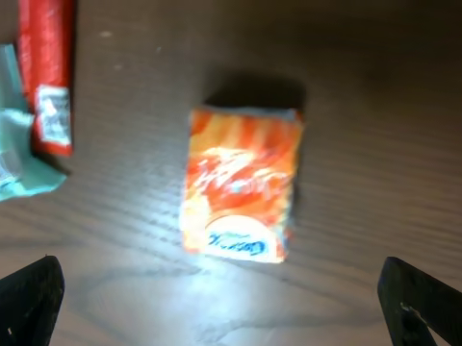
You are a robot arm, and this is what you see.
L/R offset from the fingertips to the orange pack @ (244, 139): 12 mm to the right
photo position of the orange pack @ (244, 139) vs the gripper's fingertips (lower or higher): higher
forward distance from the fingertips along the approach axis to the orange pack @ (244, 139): 61 mm
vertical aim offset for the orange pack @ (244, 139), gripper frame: 26 mm up
